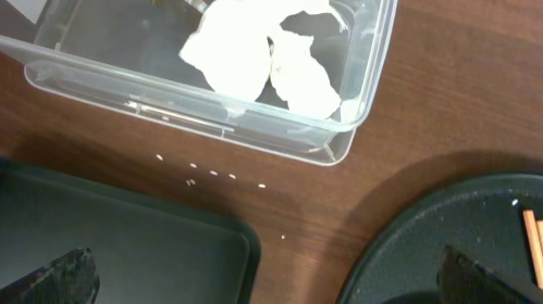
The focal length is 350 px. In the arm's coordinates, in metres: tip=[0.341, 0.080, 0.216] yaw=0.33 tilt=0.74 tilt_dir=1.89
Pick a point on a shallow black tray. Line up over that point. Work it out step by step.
Shallow black tray: pixel (12, 212)
Spot straight below the gripper: (264, 249)
Offset right in the picture ~ -0.227 m
Offset up in the picture ~ 0.029 m
Picture right, in the arm's axes = (cos(yaw), sin(yaw)) = (cos(0.33), sin(0.33)) = (0.946, 0.324)
Picture up, in the arm's axes = (-sin(yaw), cos(yaw)) = (-0.324, 0.946)
Move = offset right * picture right + offset up * picture up = -0.227 * (0.946, 0.324) + 0.029 * (-0.324, 0.946) = (-0.224, -0.046) m
New position = tip + move = (0.341, 0.080) + (-0.224, -0.046) = (0.117, 0.034) m
Distance to move = sqrt((-0.224)**2 + (-0.046)**2) = 0.229 m
Lined up before the move (within 0.02 m)? 0.229 >= 0.02, so no
